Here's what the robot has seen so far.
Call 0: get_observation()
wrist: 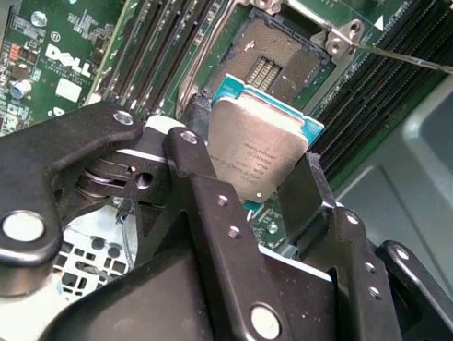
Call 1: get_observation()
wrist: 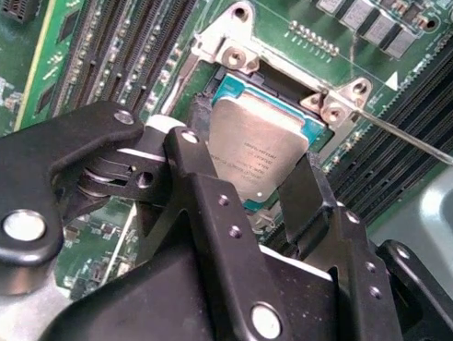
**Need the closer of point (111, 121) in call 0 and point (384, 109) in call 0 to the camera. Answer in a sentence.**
I'd say point (111, 121) in call 0.

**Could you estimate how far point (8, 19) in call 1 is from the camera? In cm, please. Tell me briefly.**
12.8cm, roughly.

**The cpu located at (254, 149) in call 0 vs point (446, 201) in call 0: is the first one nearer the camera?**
yes

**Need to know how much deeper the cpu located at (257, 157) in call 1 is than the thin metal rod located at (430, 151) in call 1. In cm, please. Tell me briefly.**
By about 4.0cm.

